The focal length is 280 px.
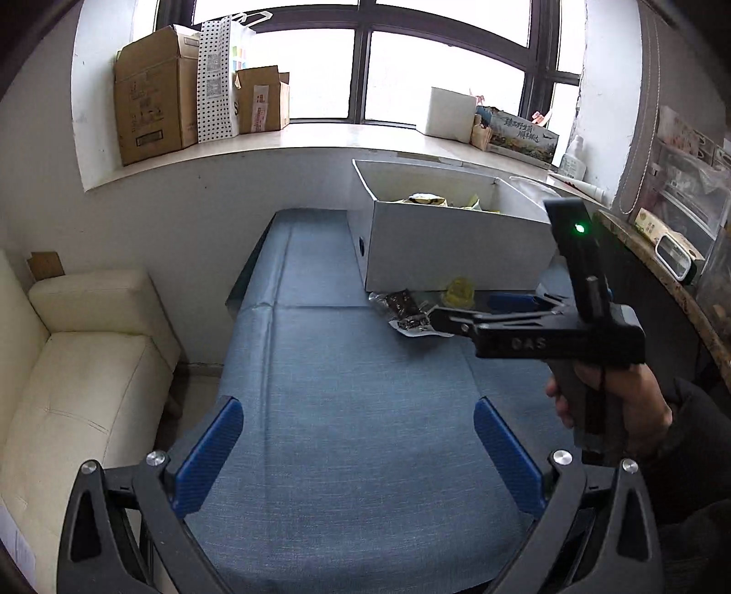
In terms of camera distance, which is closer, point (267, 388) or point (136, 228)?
point (267, 388)

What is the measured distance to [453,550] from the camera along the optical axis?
0.147m

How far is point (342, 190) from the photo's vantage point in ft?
1.695

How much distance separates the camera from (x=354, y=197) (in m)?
0.401

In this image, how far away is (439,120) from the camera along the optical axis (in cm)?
71.5

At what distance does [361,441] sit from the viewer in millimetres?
215

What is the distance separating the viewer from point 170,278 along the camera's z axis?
1.988ft

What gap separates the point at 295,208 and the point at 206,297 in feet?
1.150

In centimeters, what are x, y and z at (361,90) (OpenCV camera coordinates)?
(0.1, -81.3, 76.8)

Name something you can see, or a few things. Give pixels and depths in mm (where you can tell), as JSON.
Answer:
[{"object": "dotted paper bag", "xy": [217, 78]}, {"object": "cream sofa", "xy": [82, 365]}, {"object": "dark packet", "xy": [406, 313], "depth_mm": 312}, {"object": "shelf", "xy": [646, 256]}]

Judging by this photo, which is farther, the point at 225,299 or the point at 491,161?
the point at 225,299

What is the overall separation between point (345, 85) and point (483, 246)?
903 millimetres

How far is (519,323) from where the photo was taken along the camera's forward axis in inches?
6.15

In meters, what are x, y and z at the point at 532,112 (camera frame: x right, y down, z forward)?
(0.720, -0.859, 0.773)

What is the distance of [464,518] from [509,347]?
0.140m

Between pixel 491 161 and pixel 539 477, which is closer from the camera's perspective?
pixel 539 477

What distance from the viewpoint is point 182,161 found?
0.420m

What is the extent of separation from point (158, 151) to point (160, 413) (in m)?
0.729
